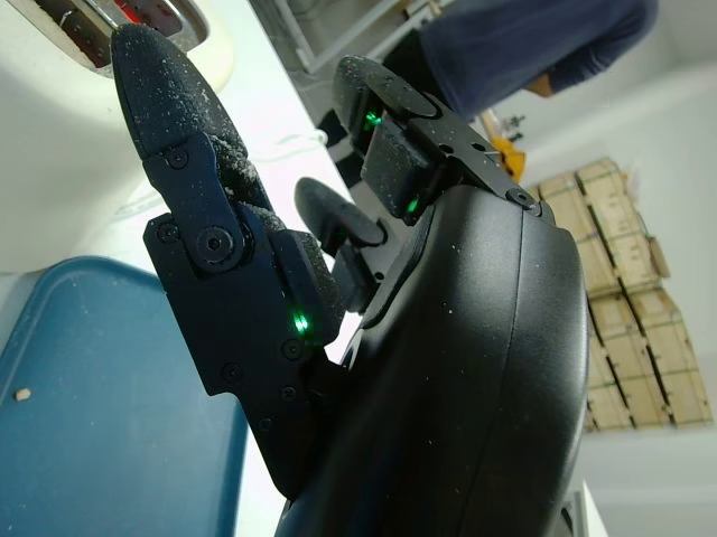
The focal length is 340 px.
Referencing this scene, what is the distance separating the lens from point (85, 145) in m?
0.121

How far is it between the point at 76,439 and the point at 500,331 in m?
0.251

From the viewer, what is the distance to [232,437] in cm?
27.3

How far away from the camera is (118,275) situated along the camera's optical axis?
0.807ft

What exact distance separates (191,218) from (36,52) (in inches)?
3.44

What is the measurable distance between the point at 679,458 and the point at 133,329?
4.335 meters

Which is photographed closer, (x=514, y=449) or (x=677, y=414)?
(x=514, y=449)

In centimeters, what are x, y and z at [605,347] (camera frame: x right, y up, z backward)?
(220.4, -72.0, -284.0)

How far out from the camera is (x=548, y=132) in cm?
324.8

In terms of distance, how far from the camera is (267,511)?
28.2 cm

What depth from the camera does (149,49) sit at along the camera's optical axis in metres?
0.074

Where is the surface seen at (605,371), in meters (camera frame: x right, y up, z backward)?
(2.251, -0.950, -2.897)

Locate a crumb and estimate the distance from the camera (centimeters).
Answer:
(19, 394), 18.3 centimeters

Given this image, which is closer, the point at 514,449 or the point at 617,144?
the point at 514,449

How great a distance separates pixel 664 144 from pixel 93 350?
4.182m

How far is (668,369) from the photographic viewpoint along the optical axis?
2687 mm

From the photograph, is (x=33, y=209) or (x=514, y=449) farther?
(x=33, y=209)

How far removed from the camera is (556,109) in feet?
10.602
